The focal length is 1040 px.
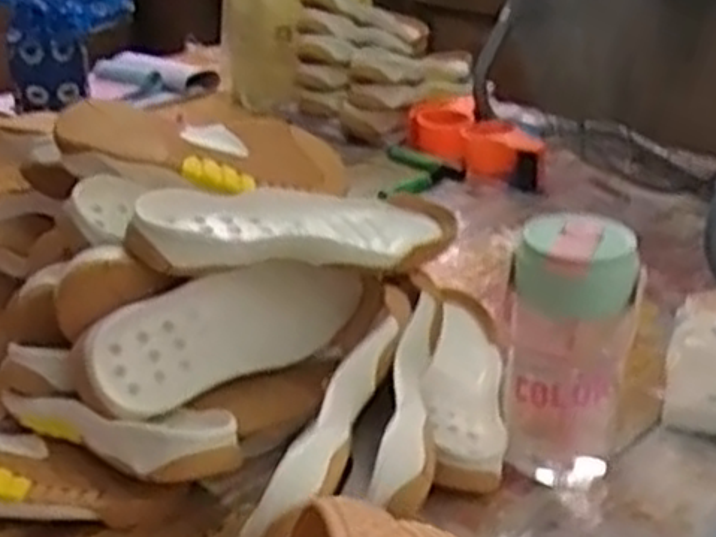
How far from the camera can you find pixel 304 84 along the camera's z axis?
1622 millimetres

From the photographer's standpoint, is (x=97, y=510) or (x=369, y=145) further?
(x=369, y=145)

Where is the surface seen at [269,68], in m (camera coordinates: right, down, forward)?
(-0.143, -0.324, 1.686)

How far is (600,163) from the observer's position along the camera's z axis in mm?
1392

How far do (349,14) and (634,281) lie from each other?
95.5 cm

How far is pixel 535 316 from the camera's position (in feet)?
2.37

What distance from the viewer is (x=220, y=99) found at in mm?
1745

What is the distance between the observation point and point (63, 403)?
29.67 inches

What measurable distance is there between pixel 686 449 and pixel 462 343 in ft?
0.65

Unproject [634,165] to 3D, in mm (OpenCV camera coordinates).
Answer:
(359, -134, 1362)

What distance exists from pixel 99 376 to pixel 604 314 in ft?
1.16

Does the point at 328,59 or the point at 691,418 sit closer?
the point at 691,418

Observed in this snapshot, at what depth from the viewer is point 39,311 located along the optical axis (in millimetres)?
798

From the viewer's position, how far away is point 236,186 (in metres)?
0.85

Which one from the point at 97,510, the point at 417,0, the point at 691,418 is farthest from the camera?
the point at 417,0

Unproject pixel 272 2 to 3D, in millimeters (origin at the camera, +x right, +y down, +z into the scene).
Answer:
(-134, -419, 1643)

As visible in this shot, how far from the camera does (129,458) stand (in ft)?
2.27

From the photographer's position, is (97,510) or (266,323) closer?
(97,510)

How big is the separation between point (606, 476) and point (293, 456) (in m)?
0.24

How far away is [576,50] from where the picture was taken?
1254 millimetres

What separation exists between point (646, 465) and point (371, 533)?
1.747 feet

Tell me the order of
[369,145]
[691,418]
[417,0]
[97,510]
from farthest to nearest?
[417,0] → [369,145] → [691,418] → [97,510]

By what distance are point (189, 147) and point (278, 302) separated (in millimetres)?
165
